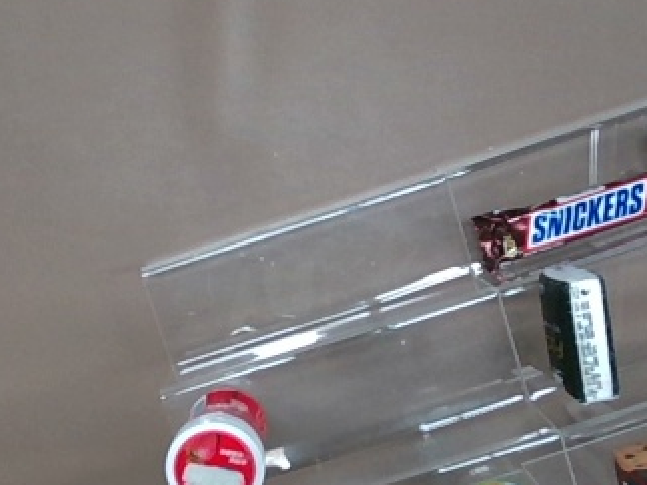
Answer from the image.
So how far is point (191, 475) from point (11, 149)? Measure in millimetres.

284 mm.

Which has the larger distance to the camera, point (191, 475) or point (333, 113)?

Point (333, 113).

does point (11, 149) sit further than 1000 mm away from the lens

No.

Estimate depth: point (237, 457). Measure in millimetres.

420 mm.

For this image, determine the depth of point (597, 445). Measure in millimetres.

479 mm.

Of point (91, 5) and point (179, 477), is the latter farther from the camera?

No.

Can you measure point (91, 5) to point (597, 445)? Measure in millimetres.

443 mm.

